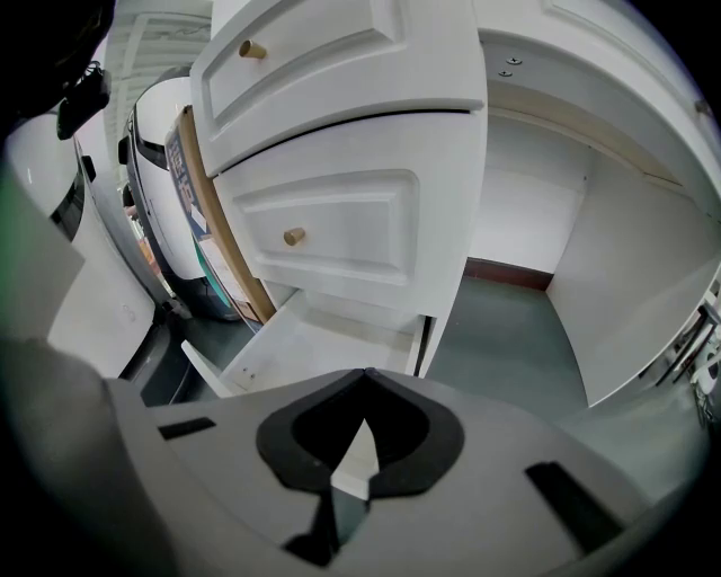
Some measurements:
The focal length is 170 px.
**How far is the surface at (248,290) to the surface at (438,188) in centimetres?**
Approximately 41.7 cm.

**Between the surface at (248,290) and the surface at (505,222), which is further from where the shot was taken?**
The surface at (505,222).

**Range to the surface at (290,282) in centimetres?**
Approximately 29.3 cm.

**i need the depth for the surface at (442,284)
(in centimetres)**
Approximately 18.2 cm.

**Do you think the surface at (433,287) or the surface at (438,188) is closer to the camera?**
The surface at (438,188).

